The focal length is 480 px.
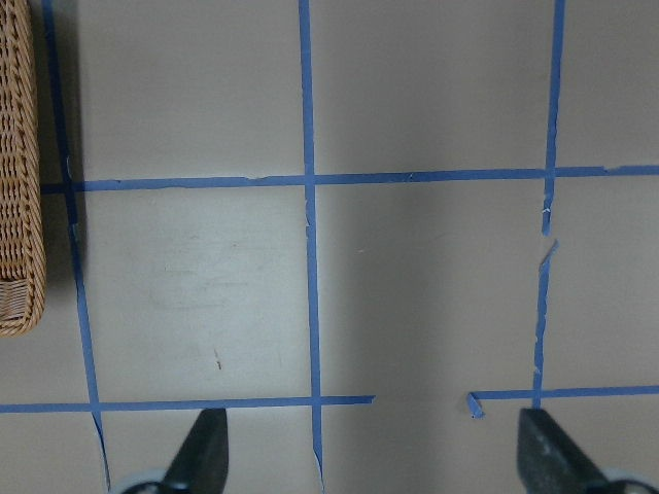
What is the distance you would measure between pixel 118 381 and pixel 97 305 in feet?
0.283

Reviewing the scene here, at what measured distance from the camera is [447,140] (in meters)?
0.469

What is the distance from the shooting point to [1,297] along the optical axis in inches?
18.37

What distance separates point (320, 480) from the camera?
536 mm

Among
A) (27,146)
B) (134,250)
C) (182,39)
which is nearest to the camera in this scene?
(27,146)

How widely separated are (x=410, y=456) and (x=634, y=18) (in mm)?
500

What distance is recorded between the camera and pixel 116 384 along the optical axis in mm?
512

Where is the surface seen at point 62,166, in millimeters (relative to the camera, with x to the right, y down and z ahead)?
(-265, -81, 469)

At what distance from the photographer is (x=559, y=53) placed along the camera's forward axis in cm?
45.5

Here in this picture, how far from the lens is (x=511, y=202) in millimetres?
481

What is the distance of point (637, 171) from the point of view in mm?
477

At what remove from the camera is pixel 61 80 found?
454 mm

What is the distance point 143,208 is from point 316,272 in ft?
0.606

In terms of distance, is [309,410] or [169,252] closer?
[169,252]

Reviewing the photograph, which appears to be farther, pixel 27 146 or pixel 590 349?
pixel 590 349

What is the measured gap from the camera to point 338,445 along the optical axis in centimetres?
52.8

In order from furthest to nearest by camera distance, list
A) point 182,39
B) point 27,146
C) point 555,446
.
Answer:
point 182,39, point 27,146, point 555,446

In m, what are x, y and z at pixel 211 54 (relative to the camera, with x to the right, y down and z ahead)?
(-0.114, -0.185, 0.452)

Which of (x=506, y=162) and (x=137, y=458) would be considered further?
(x=137, y=458)

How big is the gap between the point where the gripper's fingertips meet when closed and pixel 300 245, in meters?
0.335

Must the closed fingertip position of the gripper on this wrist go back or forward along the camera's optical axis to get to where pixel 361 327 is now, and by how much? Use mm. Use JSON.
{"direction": "forward", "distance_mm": 343}

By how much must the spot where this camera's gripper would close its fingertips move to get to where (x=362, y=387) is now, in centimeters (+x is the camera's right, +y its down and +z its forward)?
(2.1, 9.2, 35.5)

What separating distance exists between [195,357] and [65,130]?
0.857 feet

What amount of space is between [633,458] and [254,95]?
571 millimetres

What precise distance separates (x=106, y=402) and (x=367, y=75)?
1.433 feet

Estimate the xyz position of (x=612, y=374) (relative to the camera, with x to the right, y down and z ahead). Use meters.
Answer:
(0.304, 0.136, 0.517)

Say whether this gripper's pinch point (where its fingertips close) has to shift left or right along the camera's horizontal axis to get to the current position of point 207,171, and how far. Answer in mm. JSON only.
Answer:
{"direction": "left", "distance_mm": 136}
